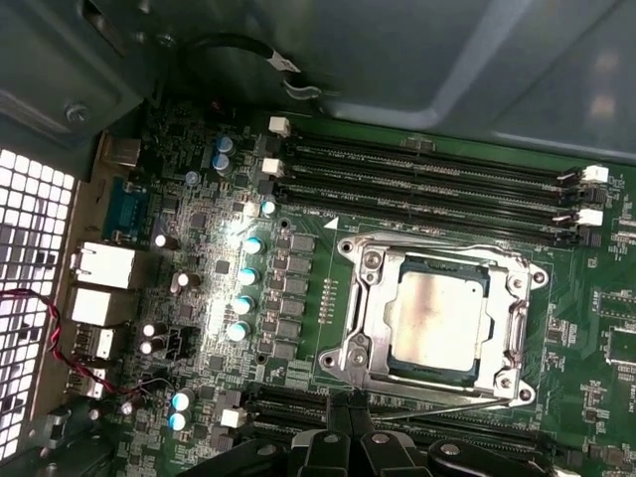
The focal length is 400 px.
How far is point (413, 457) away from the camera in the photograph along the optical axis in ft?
0.346

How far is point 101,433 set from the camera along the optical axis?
0.616ft

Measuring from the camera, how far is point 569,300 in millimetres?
189

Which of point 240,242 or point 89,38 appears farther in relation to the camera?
point 240,242

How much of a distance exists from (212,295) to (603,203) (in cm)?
18.7

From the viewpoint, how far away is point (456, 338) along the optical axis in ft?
0.595

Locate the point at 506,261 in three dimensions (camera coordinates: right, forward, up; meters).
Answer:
(0.091, 0.188, -0.008)

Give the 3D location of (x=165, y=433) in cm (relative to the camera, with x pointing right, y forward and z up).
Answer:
(-7.3, 18.8, -9.1)

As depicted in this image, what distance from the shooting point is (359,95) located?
0.183 meters

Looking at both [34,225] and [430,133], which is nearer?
[34,225]

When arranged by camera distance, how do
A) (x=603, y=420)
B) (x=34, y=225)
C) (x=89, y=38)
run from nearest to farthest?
1. (x=89, y=38)
2. (x=34, y=225)
3. (x=603, y=420)

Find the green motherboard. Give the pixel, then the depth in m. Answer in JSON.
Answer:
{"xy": [209, 188], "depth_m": 0.198}

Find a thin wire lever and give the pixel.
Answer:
(468,406)

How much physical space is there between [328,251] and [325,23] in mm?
99

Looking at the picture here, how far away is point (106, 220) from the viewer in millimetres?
184

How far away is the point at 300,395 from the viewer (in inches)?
7.28

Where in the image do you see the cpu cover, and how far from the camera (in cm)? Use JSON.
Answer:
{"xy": [370, 302], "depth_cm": 18.6}

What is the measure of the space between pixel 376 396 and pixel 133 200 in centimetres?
15.0

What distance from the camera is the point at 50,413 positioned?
165mm

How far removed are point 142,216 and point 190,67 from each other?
0.076 meters
